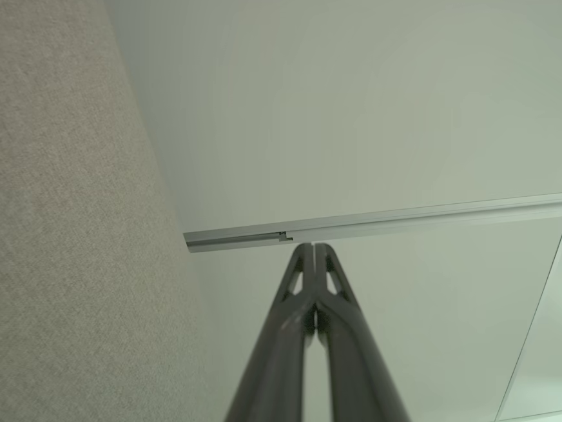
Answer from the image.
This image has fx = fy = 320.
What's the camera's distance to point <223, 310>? 89.7 cm
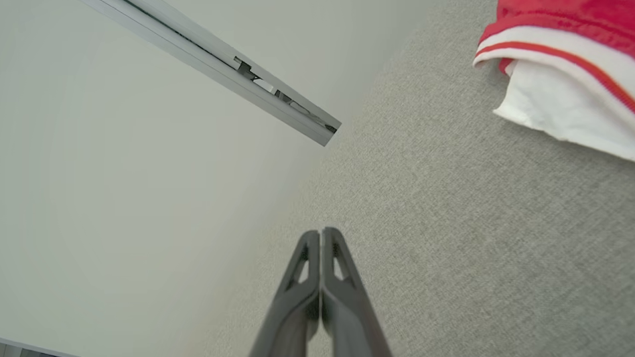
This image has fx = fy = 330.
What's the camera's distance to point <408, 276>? 18.9 cm
